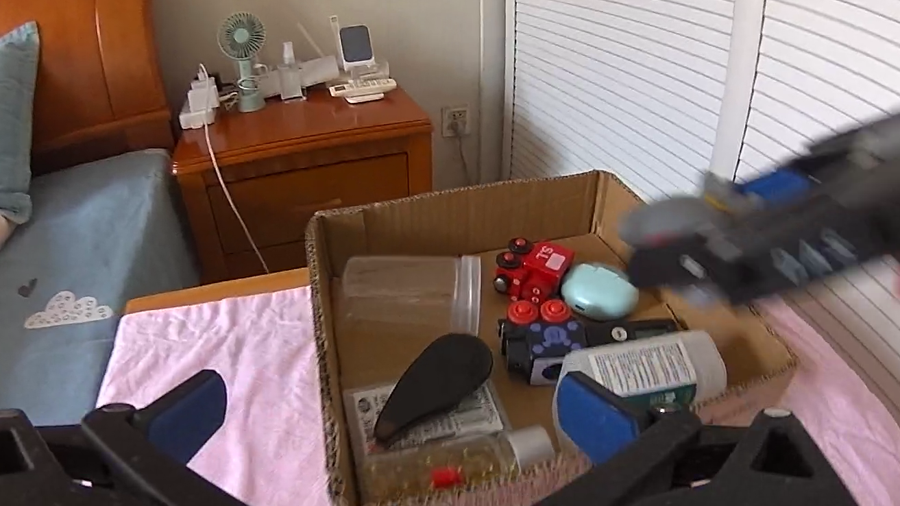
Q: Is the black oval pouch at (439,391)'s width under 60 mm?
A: yes
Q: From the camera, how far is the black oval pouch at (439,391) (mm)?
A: 276
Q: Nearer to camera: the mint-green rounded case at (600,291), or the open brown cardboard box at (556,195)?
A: mint-green rounded case
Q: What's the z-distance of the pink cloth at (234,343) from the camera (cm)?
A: 37.3
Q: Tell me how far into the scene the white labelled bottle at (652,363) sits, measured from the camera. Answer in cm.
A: 22.7
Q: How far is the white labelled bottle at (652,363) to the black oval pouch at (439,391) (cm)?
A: 11.6
